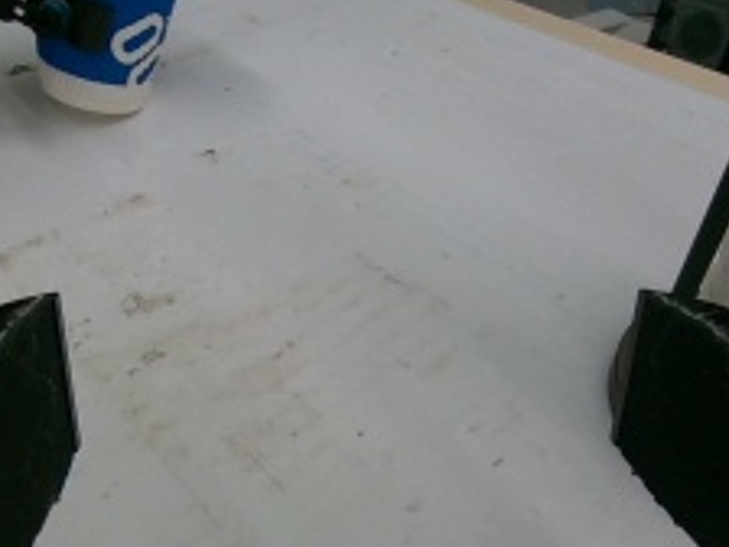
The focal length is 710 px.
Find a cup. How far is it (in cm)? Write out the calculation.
Pixel: (96, 76)
Edges: (37, 47), (157, 47)
Size in pixels = 157 - 37 = 120 px
Physical size ≈ 6.1 cm
Distance from the camera = focal length × physical size / size in pixels = 710 × 6.1 / 120 = 36.1 cm
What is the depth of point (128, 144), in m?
0.372
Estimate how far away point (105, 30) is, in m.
0.345
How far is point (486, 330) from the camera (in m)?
0.266
